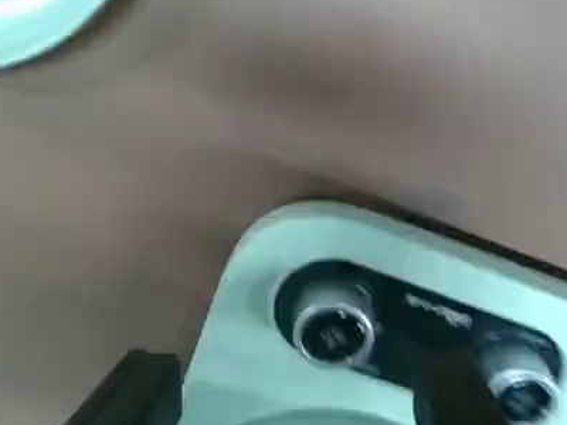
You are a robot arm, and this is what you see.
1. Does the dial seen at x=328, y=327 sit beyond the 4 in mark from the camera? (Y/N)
Y
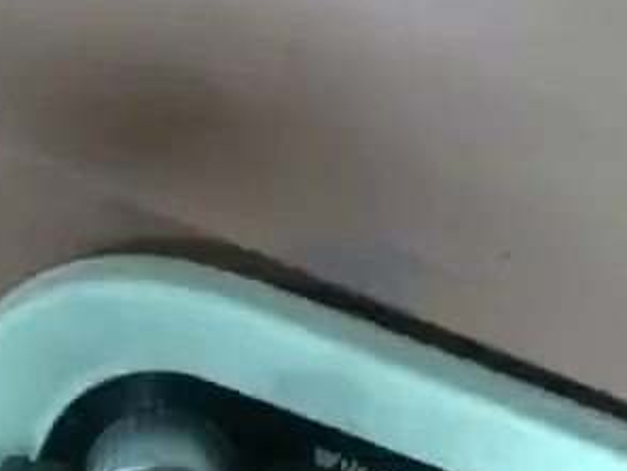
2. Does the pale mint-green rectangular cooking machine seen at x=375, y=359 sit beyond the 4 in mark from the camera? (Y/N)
Y
